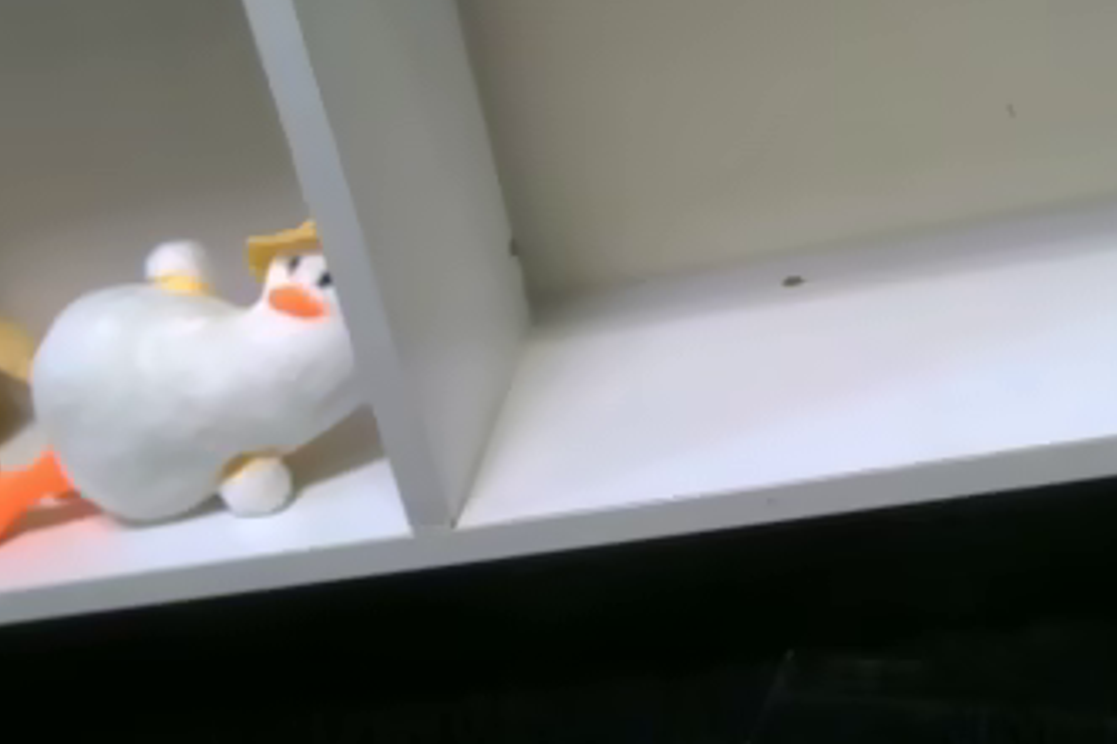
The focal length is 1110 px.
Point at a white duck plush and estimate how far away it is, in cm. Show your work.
Location: (190, 385)
Edges: (114, 288), (146, 518)
Apparent size = sqrt((146 - 114)^2 + (518 - 288)^2) = 232 px
Physical size: about 7.5 cm
Distance from the camera = focal length * physical size / apparent size = 1110 * 7.5 / 232 = 35.9 cm
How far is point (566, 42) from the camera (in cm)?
44.9
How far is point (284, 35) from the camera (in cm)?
26.4
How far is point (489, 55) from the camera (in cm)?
44.9
